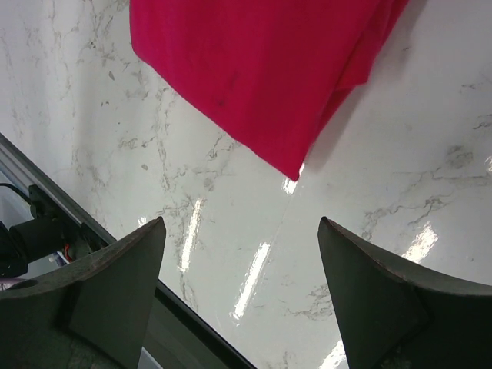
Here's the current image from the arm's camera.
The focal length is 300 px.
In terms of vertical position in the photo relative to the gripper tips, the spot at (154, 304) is further down.
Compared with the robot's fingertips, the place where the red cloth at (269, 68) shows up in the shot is higher.
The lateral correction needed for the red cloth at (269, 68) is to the right.
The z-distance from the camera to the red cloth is 7 inches.
